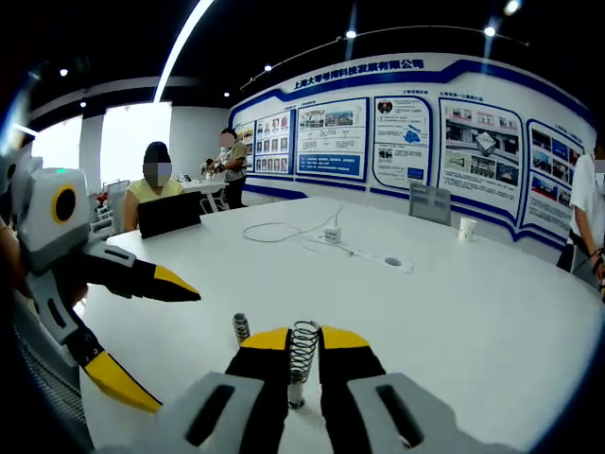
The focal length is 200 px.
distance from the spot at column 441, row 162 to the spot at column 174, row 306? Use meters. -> 2.19 metres
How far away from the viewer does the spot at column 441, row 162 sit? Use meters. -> 1.55 metres
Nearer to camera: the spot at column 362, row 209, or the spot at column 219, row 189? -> the spot at column 362, row 209
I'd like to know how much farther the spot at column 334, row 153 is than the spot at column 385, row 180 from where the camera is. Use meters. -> 0.38 metres
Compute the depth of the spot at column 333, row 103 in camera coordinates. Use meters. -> 2.22 metres
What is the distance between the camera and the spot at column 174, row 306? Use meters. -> 0.24 metres
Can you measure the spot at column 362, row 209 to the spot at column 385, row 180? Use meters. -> 1.36 metres
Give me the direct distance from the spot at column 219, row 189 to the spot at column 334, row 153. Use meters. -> 1.52 metres
